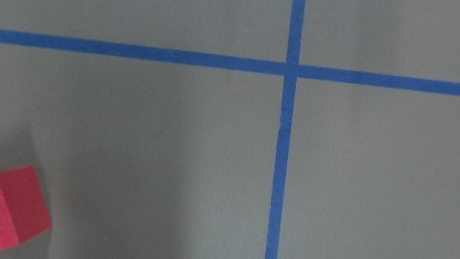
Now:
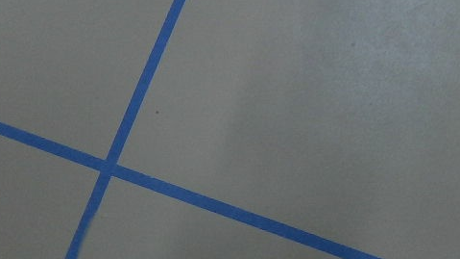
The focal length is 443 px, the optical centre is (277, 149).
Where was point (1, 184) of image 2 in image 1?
out of view
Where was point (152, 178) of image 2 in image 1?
out of view
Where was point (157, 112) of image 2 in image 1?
out of view
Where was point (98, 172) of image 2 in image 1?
out of view
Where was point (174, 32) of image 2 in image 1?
out of view
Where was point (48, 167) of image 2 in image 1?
out of view
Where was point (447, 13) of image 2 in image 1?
out of view
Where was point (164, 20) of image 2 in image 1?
out of view
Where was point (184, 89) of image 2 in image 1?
out of view
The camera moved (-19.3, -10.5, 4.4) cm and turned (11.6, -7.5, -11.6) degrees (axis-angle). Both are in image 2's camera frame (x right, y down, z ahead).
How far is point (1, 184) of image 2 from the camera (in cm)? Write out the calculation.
Same point in image 1: out of view, so can't triangulate
Depth by eye ≈ 34.3 cm
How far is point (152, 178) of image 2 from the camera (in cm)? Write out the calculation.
Same point in image 1: out of view, so can't triangulate
Depth by eye ≈ 33.8 cm
